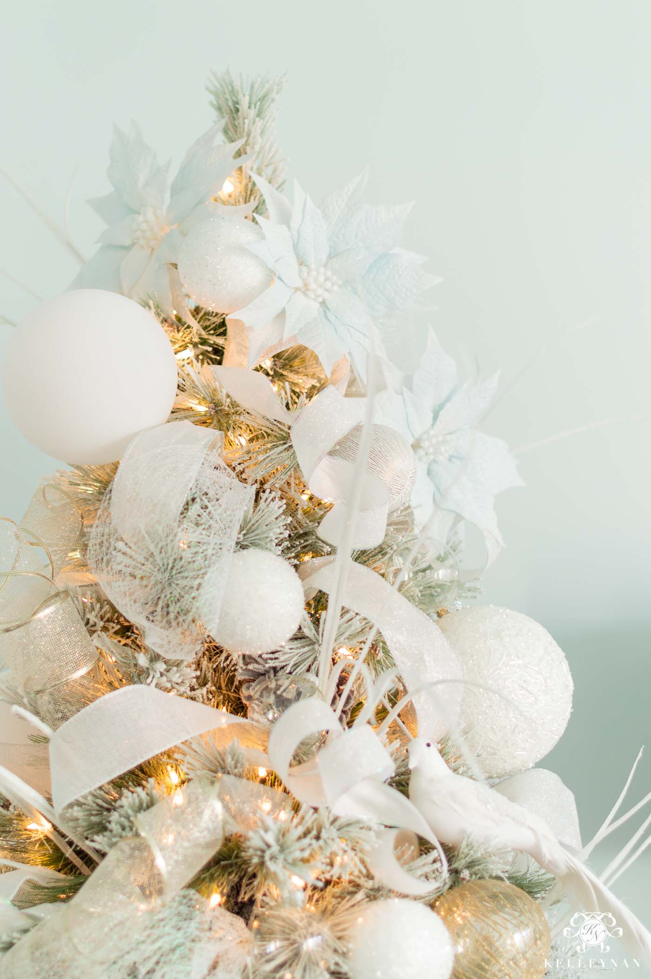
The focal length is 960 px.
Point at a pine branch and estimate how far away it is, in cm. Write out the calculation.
Position in the image: (251, 128)
Endpoints: (242, 76), (261, 214)
Size in pixels = √((261 - 242)² + (214 - 76)²) = 139 px
Real size ≈ 12.8 cm
Distance = focal length × real size / size in pixels = 960 × 12.8 / 139 = 88.4 cm
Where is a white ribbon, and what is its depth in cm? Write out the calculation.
Position in the image: (244, 800)
Endpoints: (65, 724), (438, 841)
Size in pixels = √((438 - 65)² + (841 - 724)²) = 391 px
Real size ≈ 27.6 cm
Distance = focal length × real size / size in pixels = 960 × 27.6 / 391 = 67.8 cm
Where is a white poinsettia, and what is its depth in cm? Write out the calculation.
Position in the image: (449, 444)
Endpoints: (430, 330), (490, 559)
Size in pixels = √((490 - 430)² + (559 - 330)²) = 237 px
Real size ≈ 21.5 cm
Distance = focal length × real size / size in pixels = 960 × 21.5 / 237 = 87.1 cm
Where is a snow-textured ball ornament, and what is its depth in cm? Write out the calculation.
Position in the image: (515, 679)
Endpoints: (489, 605), (528, 768)
Size in pixels = √((528 - 489)² + (768 - 605)²) = 168 px
Real size ≈ 15.0 cm
Distance = focal length × real size / size in pixels = 960 × 15.0 / 168 = 85.7 cm
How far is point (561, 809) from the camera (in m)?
0.845
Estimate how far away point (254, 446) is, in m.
0.818
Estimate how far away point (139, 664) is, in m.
0.754
